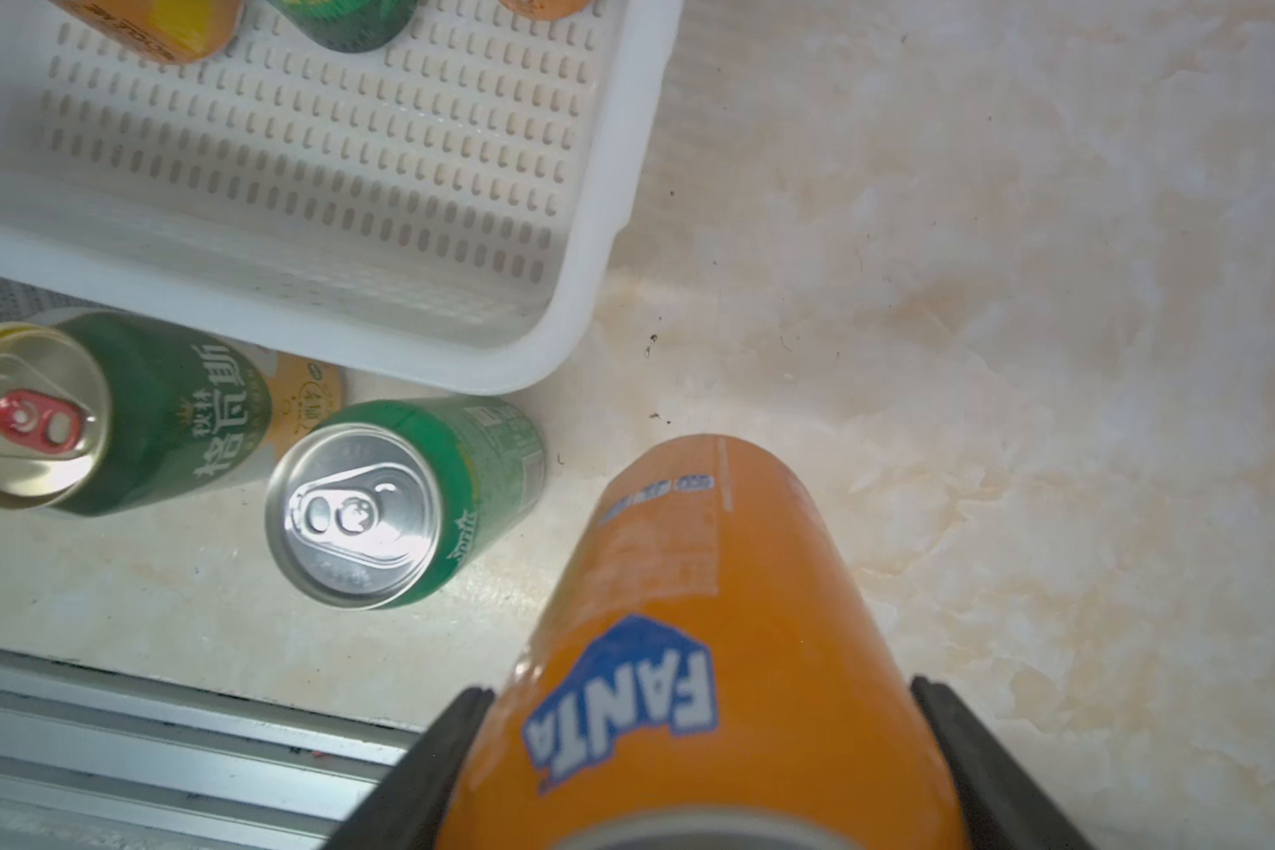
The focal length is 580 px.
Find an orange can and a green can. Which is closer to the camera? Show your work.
Orange can: at (702, 708), depth ~ 6.2 cm
Green can: at (399, 490), depth ~ 17.7 cm
Depths: 6.2 < 17.7
Closer to the camera: orange can
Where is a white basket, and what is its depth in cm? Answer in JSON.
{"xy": [375, 210], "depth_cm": 28.4}
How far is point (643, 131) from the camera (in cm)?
18.8
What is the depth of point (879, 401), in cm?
29.3
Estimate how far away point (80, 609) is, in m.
0.284
